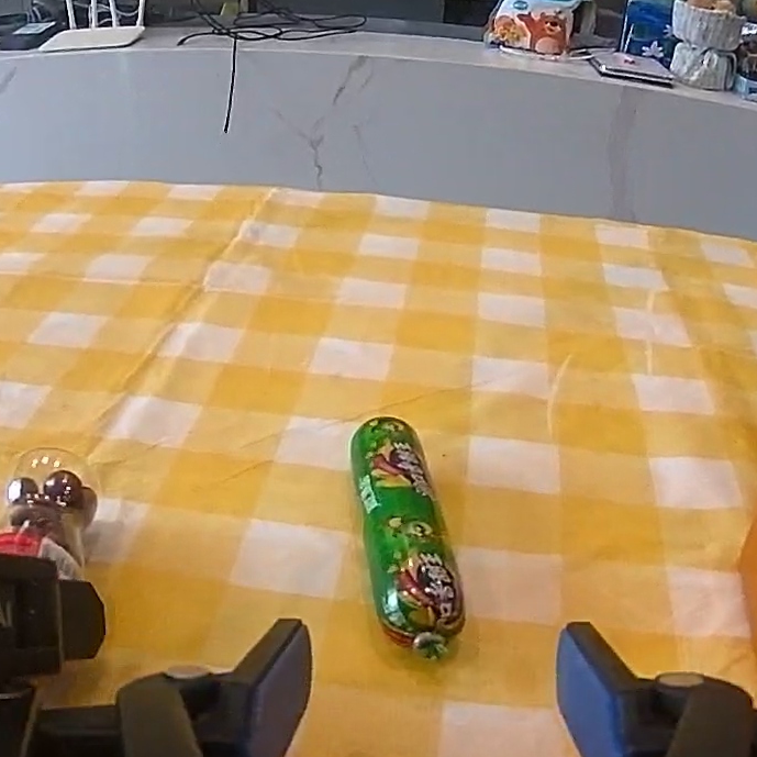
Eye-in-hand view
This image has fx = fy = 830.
How wide do my fingers need to spread to hold the green sausage at (404, 544)? [centimetres] Roughly 2.2 centimeters.
What depth does the camera see the green sausage at (404, 544) at? [centimetres] 20.9 centimeters, roughly.
